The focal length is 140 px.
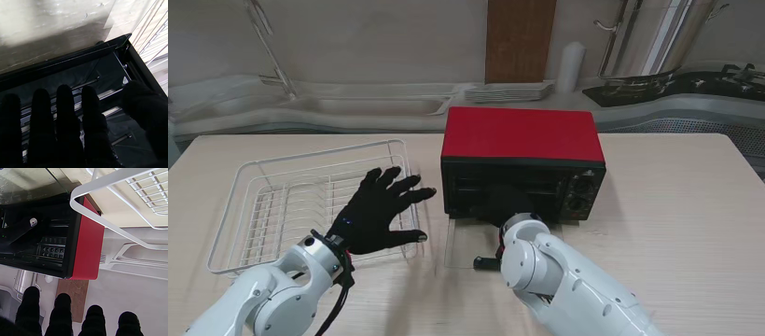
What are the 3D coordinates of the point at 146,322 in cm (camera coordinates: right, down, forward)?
(19.5, 22.4, 46.8)

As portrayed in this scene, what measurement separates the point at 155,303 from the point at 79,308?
26.8 centimetres

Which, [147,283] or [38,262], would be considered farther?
[147,283]

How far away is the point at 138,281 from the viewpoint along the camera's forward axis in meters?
0.50

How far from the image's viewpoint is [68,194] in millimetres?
272

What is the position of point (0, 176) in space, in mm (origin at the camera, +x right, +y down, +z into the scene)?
(-188, -170, 289)

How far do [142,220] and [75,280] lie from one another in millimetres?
336

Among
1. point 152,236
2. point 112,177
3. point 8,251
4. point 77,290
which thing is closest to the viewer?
point 112,177

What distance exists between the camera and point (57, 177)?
28.5cm

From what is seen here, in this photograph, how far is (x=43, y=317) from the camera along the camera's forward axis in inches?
24.93

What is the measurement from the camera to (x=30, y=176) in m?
0.29

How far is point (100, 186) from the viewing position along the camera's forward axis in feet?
0.38

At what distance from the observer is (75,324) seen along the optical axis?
573 millimetres

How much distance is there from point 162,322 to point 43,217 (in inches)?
18.09

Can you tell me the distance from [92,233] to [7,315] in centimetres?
80.4

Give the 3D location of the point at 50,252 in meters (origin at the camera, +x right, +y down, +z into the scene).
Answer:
(-0.070, 0.002, 0.284)

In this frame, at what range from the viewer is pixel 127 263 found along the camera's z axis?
514 millimetres

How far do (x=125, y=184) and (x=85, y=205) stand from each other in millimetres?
83

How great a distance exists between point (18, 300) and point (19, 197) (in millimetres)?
626

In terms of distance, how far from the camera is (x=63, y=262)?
0.836 ft

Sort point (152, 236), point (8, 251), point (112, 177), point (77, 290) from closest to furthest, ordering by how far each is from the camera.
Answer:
1. point (112, 177)
2. point (8, 251)
3. point (152, 236)
4. point (77, 290)

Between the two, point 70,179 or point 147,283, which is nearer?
point 70,179

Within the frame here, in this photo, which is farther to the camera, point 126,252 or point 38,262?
point 126,252
